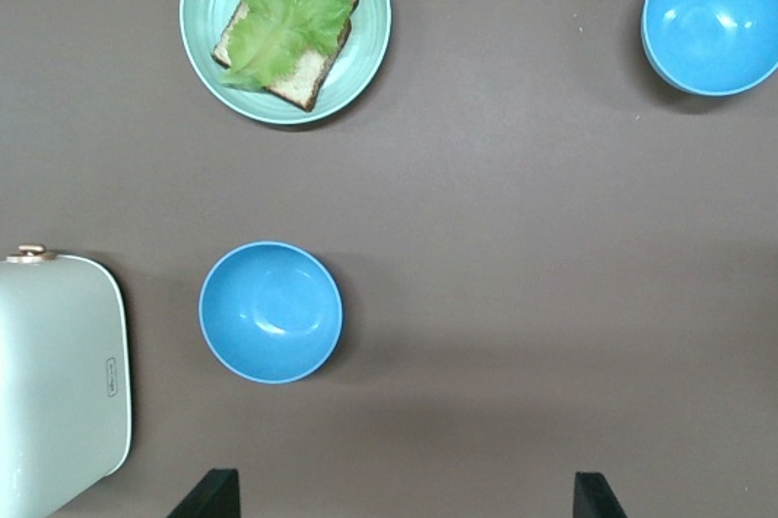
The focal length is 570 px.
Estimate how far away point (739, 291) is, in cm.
56.6
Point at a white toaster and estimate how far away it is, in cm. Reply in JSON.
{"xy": [53, 420], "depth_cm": 47.6}
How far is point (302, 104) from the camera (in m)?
0.54
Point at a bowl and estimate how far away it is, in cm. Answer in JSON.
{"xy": [721, 2], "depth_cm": 52.8}
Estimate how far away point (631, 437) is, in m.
0.58
